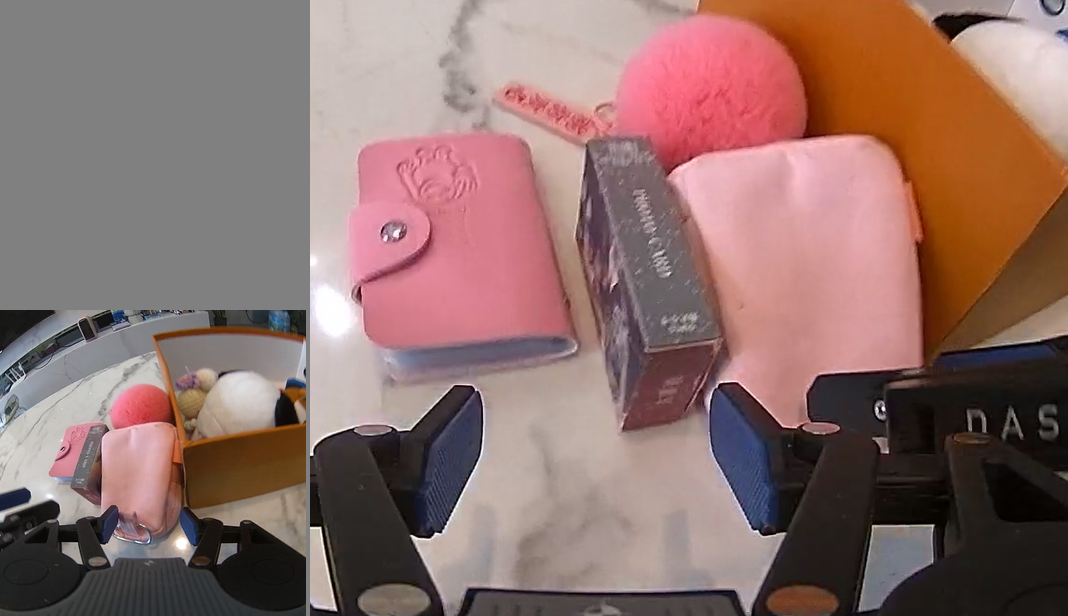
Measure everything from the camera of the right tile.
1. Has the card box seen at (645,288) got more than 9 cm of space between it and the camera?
Yes.
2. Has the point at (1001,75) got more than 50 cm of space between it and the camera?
No.
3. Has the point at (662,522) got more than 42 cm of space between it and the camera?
No.
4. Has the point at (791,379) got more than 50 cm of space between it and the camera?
No.
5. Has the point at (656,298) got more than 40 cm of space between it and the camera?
No.
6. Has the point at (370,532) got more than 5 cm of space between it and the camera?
Yes.
